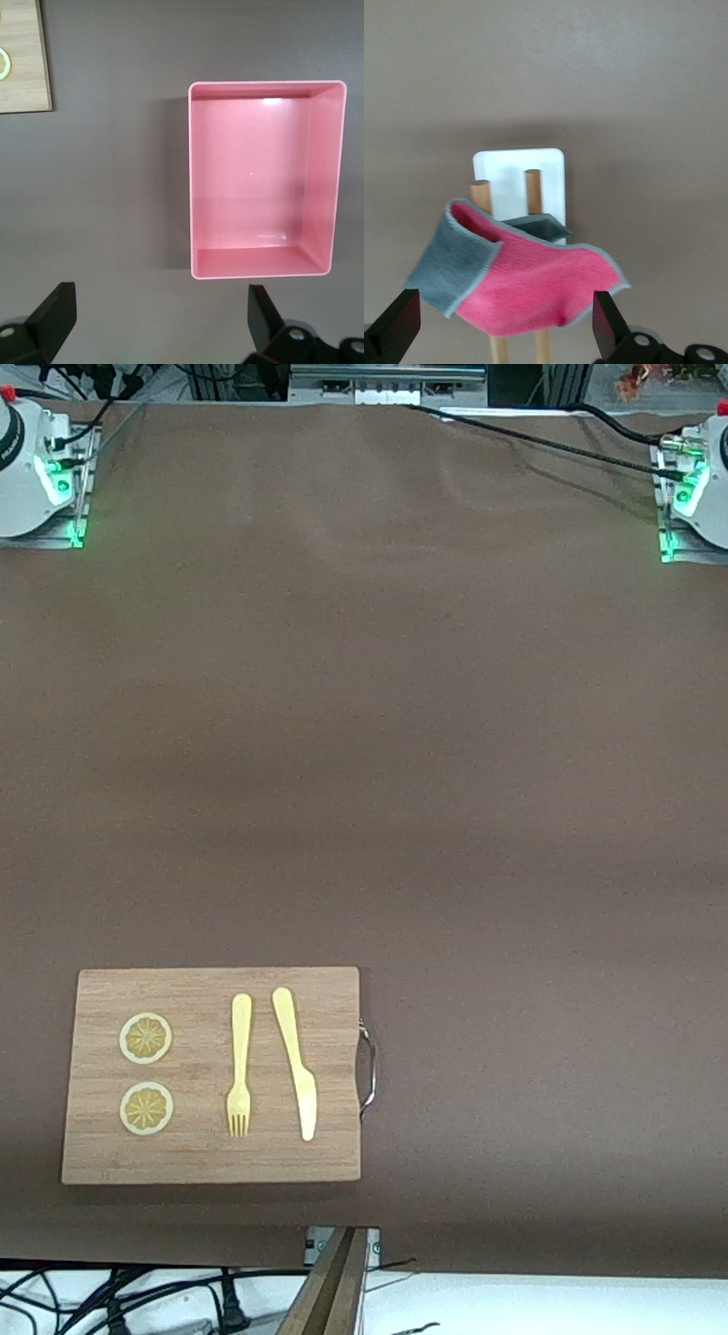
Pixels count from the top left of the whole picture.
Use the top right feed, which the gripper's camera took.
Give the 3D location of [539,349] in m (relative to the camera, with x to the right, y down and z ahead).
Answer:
(-0.008, 0.175, 0.303)

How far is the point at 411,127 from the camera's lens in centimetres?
33.5

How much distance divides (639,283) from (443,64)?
36.5 cm

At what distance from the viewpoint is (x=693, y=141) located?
34.1 cm

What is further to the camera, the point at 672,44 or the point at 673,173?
the point at 673,173

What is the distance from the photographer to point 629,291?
0.40m

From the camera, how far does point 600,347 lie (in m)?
0.14

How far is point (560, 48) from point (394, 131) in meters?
0.21

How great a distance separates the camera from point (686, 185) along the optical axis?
35.7 cm

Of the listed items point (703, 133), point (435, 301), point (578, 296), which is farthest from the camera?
point (703, 133)

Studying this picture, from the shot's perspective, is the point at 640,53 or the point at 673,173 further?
the point at 673,173

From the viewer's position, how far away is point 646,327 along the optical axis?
0.42 metres

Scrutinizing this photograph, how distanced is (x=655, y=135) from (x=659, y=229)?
119 millimetres

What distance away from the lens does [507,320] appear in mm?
254

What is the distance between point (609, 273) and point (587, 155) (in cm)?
14.4

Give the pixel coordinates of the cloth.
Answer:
[524,284]

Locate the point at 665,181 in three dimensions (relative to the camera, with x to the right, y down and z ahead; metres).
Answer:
(0.141, 0.000, 0.356)

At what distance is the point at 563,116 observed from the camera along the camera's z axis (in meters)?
0.33
